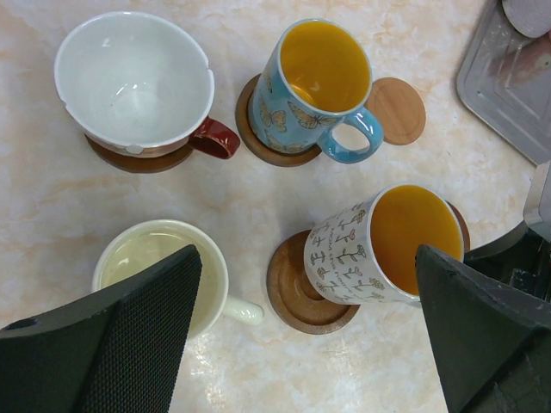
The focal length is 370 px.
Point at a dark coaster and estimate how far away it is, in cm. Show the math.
Location: (301, 288)
Opposite edges: (277, 248), (331, 332)
Size in pixels = sqrt((331 - 277)^2 + (332 - 248)^2) = 100 px
Physical size ≈ 10.5 cm
Distance = focal length * physical size / size in pixels = 370 * 10.5 / 100 = 38.9 cm
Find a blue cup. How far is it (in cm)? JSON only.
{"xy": [316, 82], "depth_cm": 36.2}
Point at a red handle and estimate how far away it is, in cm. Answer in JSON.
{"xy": [215, 138], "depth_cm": 30.5}
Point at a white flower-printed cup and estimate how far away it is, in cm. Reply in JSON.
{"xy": [385, 245], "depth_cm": 35.6}
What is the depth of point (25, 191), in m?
0.316
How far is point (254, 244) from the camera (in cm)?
38.2
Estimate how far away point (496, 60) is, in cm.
56.8
